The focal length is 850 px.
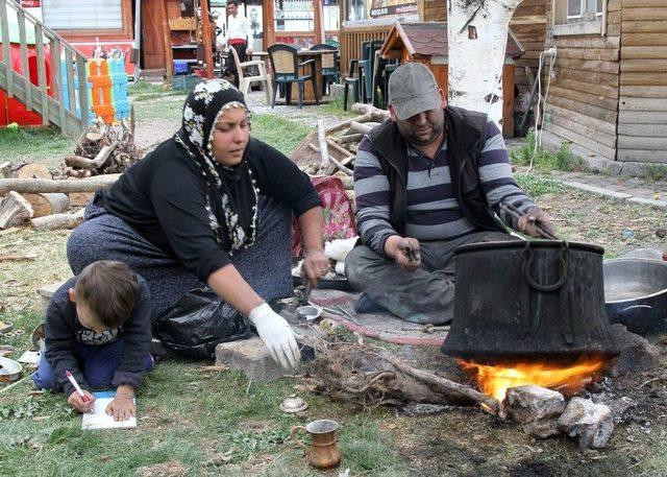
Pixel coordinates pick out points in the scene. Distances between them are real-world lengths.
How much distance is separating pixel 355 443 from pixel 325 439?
0.21 m

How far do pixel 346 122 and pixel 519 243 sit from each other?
5698 millimetres

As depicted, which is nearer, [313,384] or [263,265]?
[313,384]

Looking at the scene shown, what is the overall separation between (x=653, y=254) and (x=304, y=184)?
7.09ft

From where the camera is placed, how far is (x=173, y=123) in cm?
1572

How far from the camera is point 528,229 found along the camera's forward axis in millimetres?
3854

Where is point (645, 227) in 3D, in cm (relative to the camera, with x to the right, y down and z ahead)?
(242, -9, 660)

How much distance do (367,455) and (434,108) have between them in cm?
180

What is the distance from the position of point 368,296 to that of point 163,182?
1388 mm

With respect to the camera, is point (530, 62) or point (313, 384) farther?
point (530, 62)

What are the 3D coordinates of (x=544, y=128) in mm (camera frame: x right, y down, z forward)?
(2781, -1442, 11227)

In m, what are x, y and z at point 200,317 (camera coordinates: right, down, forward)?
(-0.63, 0.37, 4.02)

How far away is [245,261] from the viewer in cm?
436

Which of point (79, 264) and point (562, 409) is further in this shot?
point (79, 264)

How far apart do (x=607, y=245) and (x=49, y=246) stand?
4273mm

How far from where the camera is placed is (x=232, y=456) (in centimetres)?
308

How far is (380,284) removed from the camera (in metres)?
4.51

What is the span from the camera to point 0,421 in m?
3.45

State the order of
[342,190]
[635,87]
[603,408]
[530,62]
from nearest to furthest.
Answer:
[603,408]
[342,190]
[635,87]
[530,62]

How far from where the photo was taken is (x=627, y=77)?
8.62 meters

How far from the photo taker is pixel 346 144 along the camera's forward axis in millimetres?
8305

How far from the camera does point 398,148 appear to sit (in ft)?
14.3

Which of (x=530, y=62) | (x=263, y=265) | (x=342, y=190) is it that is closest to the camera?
(x=263, y=265)
